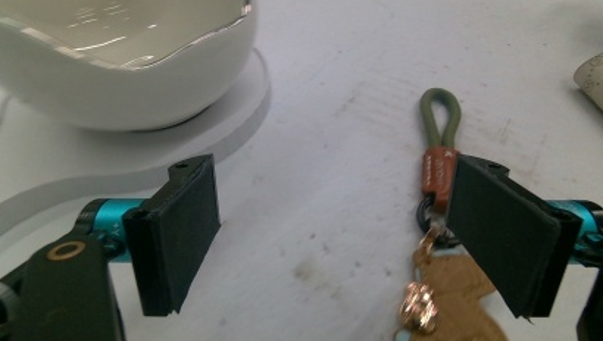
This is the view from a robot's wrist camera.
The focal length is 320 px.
- camera-to-surface at <252, 137> distance (m): 0.201
- the surface at <127, 47>-the surface at <359, 31> closer to camera: surface at <127, 47>
- camera distance the surface at <536, 71> minus the surface at <399, 291> (m): 0.118
- the surface at <165, 155> observed depth (m): 0.173
- depth of the surface at <562, 135> (m): 0.206
